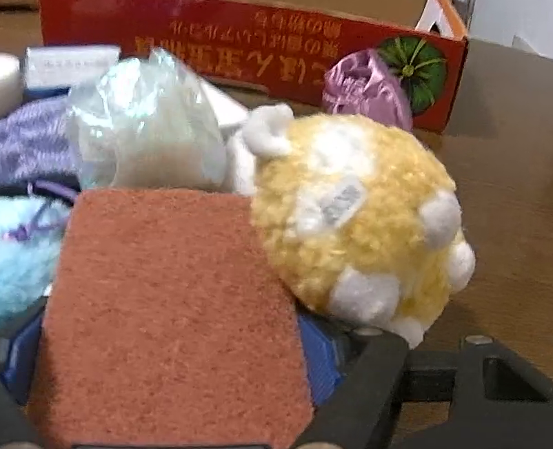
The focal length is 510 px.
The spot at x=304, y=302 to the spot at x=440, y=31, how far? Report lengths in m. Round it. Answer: about 0.35 metres
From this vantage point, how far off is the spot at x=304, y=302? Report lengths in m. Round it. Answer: about 0.12 metres
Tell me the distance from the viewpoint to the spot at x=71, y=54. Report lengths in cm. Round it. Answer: about 25 centimetres
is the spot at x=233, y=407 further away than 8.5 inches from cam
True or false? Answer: false
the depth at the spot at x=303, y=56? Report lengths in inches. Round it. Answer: about 13 inches
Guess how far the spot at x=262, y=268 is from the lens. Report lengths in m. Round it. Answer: about 0.14 metres
